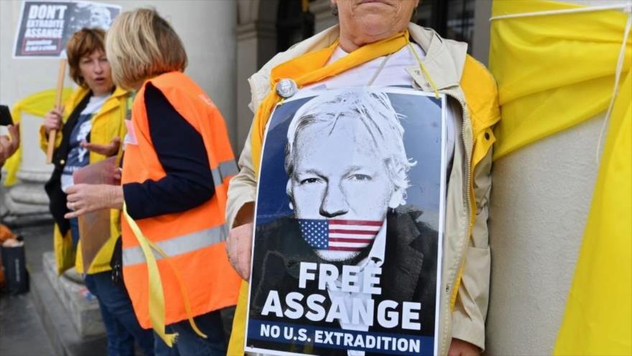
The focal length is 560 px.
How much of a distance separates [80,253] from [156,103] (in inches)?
55.2

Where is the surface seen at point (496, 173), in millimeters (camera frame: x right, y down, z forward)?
(458, -11, 1407)

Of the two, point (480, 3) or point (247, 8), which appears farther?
point (247, 8)

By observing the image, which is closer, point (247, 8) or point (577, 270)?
point (577, 270)

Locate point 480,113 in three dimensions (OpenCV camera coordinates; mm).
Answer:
(400, -157, 1348)

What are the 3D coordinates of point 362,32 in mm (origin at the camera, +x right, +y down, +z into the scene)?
(123, -388, 1476)

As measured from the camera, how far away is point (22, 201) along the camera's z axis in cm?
631

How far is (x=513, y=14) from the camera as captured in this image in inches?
51.7

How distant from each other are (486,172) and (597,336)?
0.49m

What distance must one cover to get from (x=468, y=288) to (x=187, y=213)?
4.29 ft

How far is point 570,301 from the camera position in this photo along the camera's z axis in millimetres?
1131

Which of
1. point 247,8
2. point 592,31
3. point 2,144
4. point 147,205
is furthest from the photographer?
point 247,8

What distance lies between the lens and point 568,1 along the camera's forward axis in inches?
45.6

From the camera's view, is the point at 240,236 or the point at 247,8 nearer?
the point at 240,236

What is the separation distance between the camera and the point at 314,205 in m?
1.35

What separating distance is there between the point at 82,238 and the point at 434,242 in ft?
7.16

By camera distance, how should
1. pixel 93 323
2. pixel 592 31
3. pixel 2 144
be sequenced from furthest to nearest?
1. pixel 93 323
2. pixel 2 144
3. pixel 592 31

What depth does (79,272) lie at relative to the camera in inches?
127

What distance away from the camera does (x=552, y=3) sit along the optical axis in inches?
46.7

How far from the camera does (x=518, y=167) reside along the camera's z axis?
132cm

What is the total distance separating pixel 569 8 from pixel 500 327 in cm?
77

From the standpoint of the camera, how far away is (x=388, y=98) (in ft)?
4.48

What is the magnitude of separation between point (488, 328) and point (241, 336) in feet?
2.26
